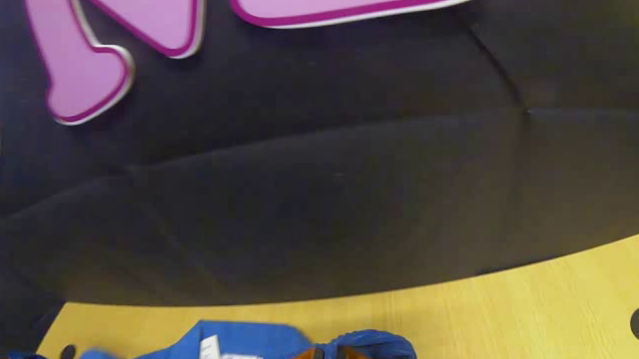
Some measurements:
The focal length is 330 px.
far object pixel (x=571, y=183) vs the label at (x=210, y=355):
the label at (x=210, y=355)
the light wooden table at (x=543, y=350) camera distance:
0.22 meters
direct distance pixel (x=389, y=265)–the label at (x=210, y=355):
0.26 meters
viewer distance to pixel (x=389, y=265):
0.33 meters
